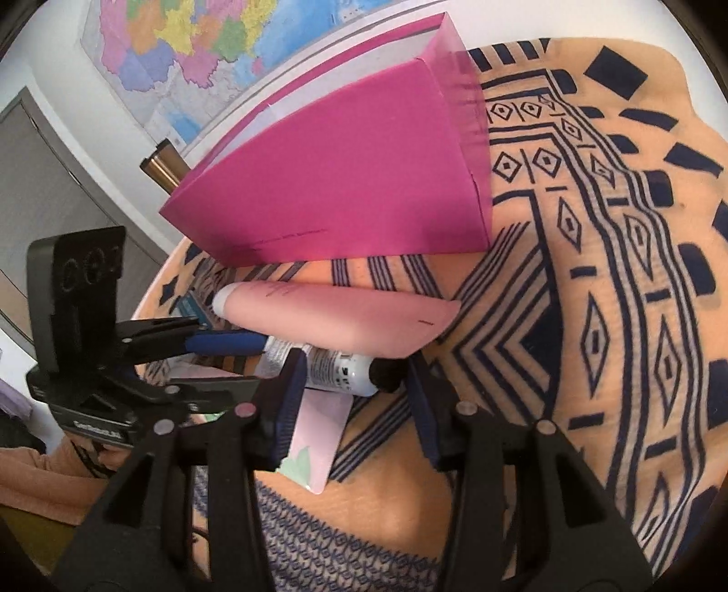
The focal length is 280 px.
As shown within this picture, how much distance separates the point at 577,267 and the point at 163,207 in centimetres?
33.3

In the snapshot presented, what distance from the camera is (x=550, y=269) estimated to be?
110mm

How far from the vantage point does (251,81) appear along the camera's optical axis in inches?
14.10

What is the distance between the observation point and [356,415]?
0.123 meters

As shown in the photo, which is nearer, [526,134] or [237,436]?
[237,436]

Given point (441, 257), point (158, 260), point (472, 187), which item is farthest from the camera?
point (158, 260)

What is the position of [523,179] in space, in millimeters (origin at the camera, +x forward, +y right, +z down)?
(152, 113, -71)

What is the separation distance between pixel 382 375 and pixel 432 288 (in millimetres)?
58

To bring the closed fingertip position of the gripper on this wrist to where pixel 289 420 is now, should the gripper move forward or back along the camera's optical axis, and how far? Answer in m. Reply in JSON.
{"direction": "back", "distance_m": 0.045}

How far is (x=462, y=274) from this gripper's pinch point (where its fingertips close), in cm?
7.1

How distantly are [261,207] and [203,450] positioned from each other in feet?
0.496

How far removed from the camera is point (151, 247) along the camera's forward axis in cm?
120.1

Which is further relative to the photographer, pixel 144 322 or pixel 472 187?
pixel 144 322

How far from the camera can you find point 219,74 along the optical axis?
35.6cm

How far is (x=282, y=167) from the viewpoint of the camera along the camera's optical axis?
135 mm

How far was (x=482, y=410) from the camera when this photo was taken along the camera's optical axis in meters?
0.072

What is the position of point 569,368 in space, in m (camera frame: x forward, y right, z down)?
(0.083, 0.086, 0.033)

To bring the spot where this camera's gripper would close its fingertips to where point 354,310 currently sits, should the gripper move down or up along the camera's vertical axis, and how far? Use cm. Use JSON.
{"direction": "up", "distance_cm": 2.6}

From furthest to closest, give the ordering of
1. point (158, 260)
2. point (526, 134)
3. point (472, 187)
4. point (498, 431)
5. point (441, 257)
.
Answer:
point (158, 260)
point (526, 134)
point (441, 257)
point (472, 187)
point (498, 431)

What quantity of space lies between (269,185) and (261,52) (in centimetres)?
35.2

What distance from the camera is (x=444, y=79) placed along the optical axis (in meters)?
0.085

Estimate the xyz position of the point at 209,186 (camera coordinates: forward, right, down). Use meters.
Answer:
(0.167, -0.100, -0.069)

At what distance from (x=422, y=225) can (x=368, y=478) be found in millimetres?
126

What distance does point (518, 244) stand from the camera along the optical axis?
0.424 ft

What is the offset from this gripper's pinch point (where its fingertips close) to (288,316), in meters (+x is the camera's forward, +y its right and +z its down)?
(0.010, -0.034, -0.021)

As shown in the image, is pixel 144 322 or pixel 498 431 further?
pixel 144 322

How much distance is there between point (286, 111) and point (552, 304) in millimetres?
406
